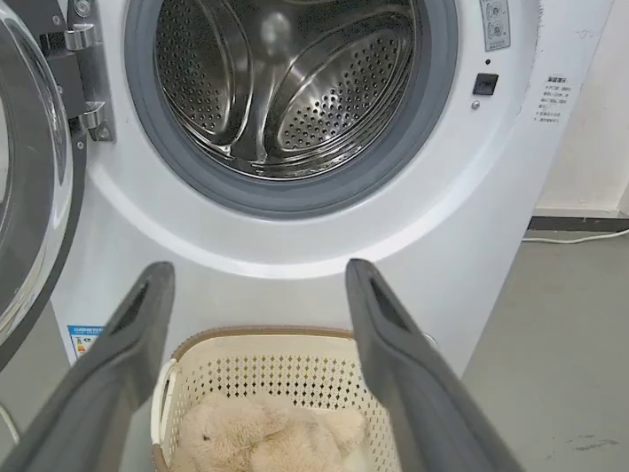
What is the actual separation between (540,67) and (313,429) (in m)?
0.462

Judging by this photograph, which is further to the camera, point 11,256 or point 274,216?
point 274,216

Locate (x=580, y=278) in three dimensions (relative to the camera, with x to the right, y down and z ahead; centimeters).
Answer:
(61.1, 9.9, 105.3)

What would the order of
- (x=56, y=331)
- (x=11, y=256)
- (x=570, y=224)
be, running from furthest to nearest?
(x=570, y=224) > (x=56, y=331) > (x=11, y=256)

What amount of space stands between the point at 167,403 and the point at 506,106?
1.655ft

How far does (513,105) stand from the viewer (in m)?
0.482

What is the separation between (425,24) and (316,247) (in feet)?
0.895

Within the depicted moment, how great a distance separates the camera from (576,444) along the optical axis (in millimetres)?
669

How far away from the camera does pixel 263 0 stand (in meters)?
0.711

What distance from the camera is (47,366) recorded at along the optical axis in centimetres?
67.1

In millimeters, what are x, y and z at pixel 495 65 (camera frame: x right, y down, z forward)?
(184, -175, 466)

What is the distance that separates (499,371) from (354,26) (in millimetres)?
646

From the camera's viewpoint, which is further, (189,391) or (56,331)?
(56,331)

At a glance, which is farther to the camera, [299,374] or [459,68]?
[299,374]

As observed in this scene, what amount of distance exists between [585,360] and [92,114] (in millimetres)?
891

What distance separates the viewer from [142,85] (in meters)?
0.435

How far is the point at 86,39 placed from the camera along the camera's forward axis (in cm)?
39.8

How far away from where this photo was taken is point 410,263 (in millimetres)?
564

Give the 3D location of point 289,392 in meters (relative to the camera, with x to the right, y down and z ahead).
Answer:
(-0.038, 0.229, 0.625)

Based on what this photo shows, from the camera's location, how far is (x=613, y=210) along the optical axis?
1.219 meters

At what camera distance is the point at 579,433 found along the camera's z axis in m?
0.687

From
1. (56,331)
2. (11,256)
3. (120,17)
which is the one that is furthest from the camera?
(56,331)

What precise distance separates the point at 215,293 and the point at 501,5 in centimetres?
44.7
